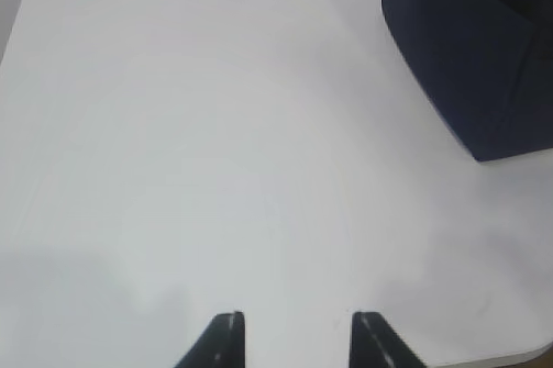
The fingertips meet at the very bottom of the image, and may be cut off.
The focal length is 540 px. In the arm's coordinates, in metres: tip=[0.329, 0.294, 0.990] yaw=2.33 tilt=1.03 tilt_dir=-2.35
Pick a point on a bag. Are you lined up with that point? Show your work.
Bag: pixel (518, 52)
Where the gripper would land if lowered straight down: below the image
Offset right in the image ≈ 0.136 m
Offset up in the image ≈ 0.242 m
Image right, in the arm's axes = (cos(yaw), sin(yaw)) = (cos(2.33), sin(2.33)) = (-0.688, 0.725)
Image up, in the arm's axes = (-sin(yaw), cos(yaw)) = (-0.725, -0.688)
Move = offset right × image right + offset up × image up = 0.136 × (-0.688, 0.725) + 0.242 × (-0.725, -0.688) = (-0.269, -0.068) m
Goal = tip + move = (0.329, 0.294) + (-0.269, -0.068) = (0.060, 0.226) m
Distance to move = √((-0.269)² + (-0.068)²) = 0.277 m
Lined up (within 0.02 m)? 0.277 ≥ 0.02, so no
